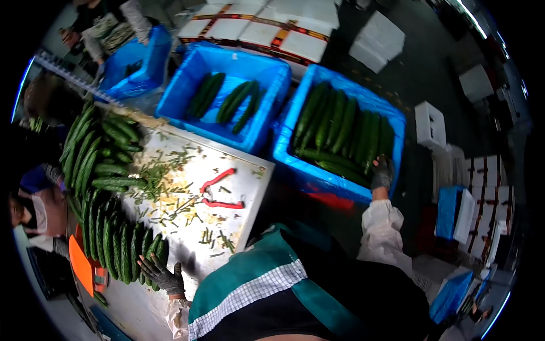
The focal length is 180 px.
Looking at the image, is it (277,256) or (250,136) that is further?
(250,136)

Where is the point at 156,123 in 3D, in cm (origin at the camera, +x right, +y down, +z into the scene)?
(-36.9, -15.4, 45.0)

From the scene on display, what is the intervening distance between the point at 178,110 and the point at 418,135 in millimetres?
1986

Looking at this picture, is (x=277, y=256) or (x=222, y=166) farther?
(x=222, y=166)

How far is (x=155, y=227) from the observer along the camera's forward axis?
0.462 meters

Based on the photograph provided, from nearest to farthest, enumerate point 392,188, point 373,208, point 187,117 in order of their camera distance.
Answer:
point 373,208, point 392,188, point 187,117

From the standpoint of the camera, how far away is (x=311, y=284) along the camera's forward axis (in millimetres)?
179

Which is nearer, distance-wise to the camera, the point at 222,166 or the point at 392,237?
the point at 392,237

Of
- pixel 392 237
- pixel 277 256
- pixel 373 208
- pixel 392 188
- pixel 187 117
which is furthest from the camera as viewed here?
pixel 187 117

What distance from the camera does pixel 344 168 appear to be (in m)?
0.534

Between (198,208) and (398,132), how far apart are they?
0.753 m

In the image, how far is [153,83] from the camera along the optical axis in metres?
0.659

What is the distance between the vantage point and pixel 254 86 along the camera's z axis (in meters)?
0.716

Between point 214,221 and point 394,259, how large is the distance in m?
0.456

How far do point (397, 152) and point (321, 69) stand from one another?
0.409 m

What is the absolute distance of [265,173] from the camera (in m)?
0.462

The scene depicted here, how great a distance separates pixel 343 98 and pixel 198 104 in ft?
2.046

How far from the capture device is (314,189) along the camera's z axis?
1.941 ft

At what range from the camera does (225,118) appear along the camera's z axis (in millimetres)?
716

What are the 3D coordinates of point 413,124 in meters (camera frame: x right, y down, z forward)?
(1.463, -0.491, 1.321)

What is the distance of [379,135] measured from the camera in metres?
0.558

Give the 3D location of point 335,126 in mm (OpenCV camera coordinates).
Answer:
(217, -157, 558)

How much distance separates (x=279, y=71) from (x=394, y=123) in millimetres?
497
